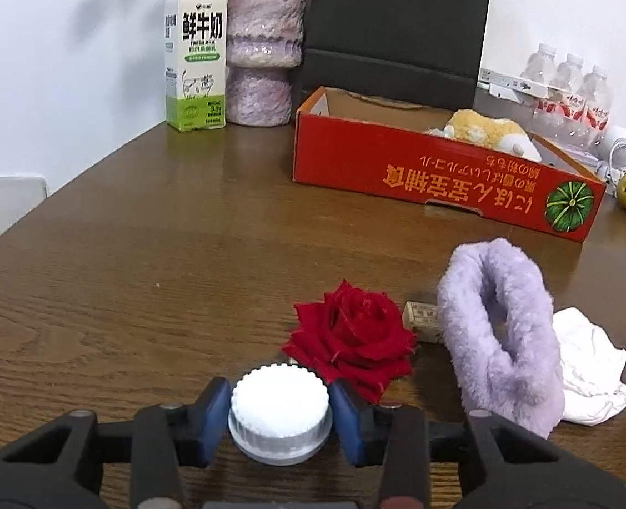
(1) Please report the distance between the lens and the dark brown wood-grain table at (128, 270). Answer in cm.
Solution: roughly 24.3 centimetres
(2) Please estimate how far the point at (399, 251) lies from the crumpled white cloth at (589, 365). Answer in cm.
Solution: roughly 15.9 centimetres
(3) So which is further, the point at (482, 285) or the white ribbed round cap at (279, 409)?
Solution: the point at (482, 285)
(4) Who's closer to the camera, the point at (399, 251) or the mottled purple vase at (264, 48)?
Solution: the point at (399, 251)
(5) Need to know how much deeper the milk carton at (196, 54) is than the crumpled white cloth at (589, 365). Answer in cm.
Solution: roughly 31.1 centimetres
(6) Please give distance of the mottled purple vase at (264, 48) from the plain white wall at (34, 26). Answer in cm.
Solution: roughly 52.3 centimetres
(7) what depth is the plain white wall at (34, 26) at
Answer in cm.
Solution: roughly 60.0 centimetres
